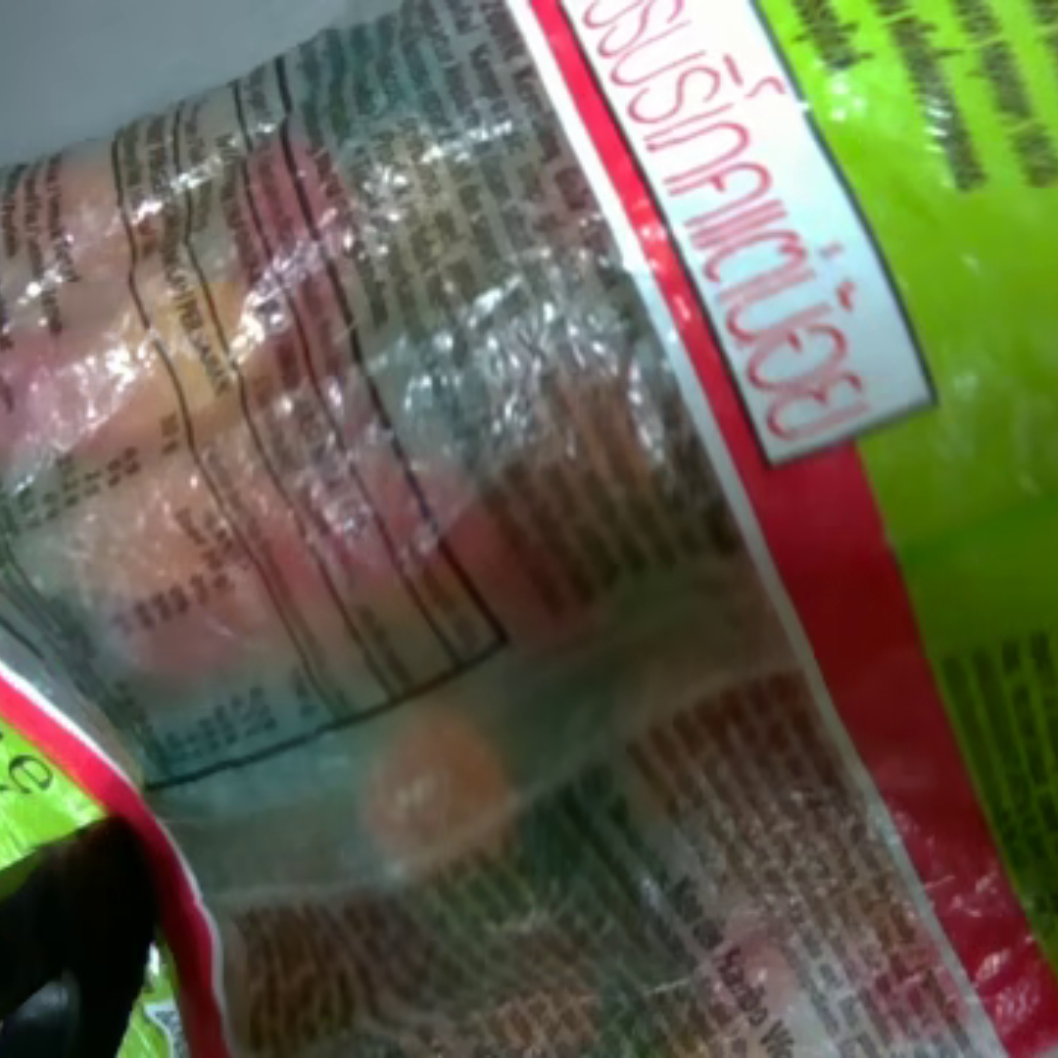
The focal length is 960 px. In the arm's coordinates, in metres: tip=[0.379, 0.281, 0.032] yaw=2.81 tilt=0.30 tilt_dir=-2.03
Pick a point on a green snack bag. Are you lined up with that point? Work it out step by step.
Green snack bag: pixel (662, 465)
Spot straight below the gripper: (618, 869)
Gap right in the picture ≈ 0.003 m
Gap up in the picture ≈ 0.041 m
Picture right, in the arm's axes = (cos(yaw), sin(yaw)) = (cos(2.81), sin(2.81)) = (-0.946, 0.326)
Picture up, in the arm's axes = (-sin(yaw), cos(yaw)) = (-0.326, -0.946)
Move = gap right × picture right + gap up × picture up = 0.003 × (-0.946, 0.326) + 0.041 × (-0.326, -0.946) = (-0.016, -0.038) m
New position = tip + move = (0.379, 0.281) + (-0.016, -0.038) = (0.363, 0.243) m
Distance to move = √((-0.016)² + (-0.038)²) = 0.041 m
Lined up (within 0.02 m)? 0.041 ≥ 0.02, so no
